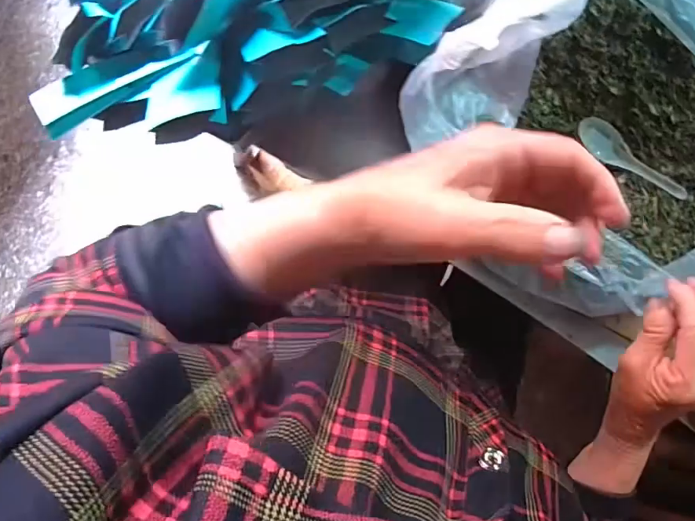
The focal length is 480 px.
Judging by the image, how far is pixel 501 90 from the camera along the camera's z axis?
14.28 inches

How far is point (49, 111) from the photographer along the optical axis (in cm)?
30.2

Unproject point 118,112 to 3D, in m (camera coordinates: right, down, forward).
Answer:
(-0.176, -0.116, 0.332)

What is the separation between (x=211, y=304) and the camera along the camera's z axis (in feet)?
0.849

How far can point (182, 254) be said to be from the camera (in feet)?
0.822

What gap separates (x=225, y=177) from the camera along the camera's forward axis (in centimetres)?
96.6

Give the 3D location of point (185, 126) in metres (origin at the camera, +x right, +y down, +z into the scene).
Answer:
(-0.111, -0.093, 0.310)

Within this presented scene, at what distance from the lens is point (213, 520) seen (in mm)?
113

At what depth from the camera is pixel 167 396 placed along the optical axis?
0.155 metres

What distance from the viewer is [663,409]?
0.254 m

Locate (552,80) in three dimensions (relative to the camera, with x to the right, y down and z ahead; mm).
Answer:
(175, -150, 360)

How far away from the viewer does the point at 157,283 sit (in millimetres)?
247
